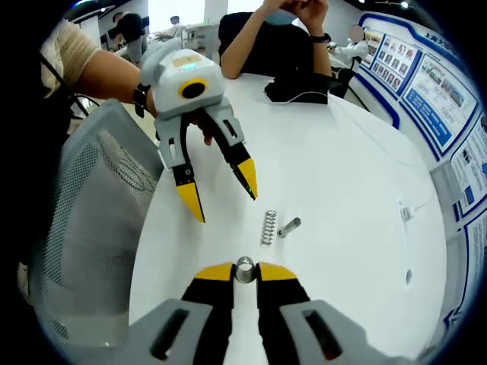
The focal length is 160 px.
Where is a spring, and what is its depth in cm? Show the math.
Position in the image: (271, 214)
Opposite edges: (267, 244), (271, 210)
Apparent size = √((271 − 267)² + (244 − 210)²) = 34 px
True size ≈ 5.2 cm
Distance = focal length × true size / apparent size = 160 × 5.2 / 34 = 24.5 cm
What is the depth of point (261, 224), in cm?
23.7
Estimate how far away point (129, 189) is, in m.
0.281
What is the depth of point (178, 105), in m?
0.136
